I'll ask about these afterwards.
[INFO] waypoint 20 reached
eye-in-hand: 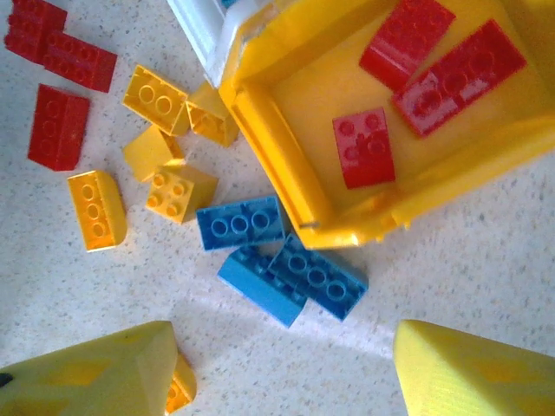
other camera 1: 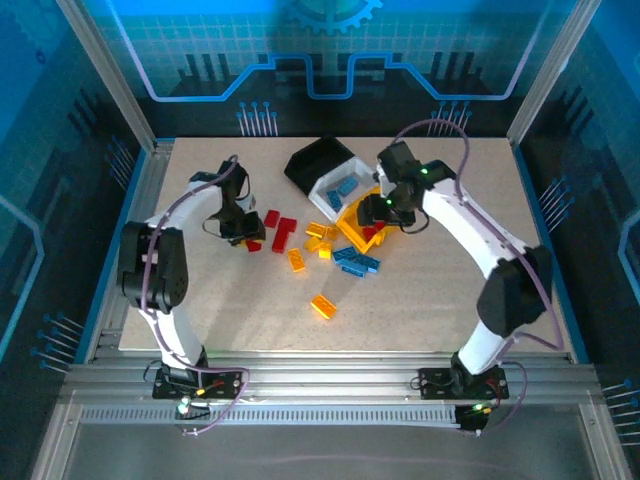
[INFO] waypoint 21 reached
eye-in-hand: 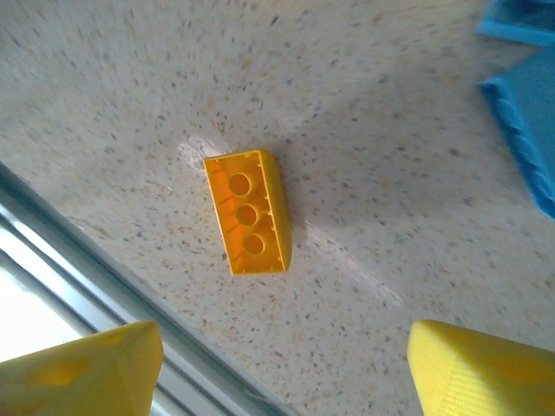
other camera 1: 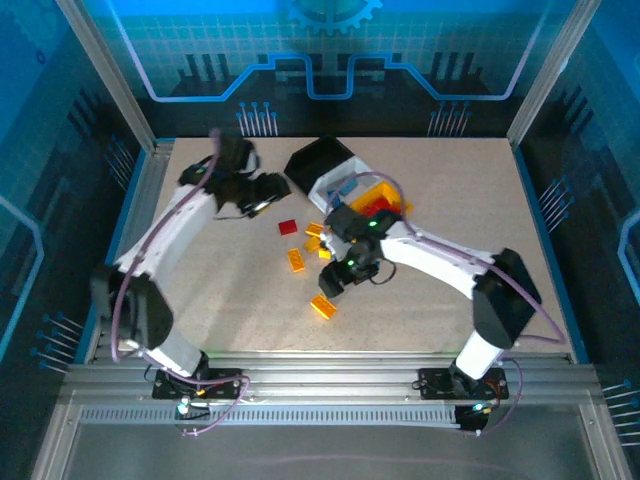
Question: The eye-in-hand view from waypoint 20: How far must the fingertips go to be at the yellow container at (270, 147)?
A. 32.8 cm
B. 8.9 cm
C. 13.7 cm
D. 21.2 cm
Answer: C. 13.7 cm

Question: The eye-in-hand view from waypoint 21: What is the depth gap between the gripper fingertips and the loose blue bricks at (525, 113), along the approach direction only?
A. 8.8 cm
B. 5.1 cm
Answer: B. 5.1 cm

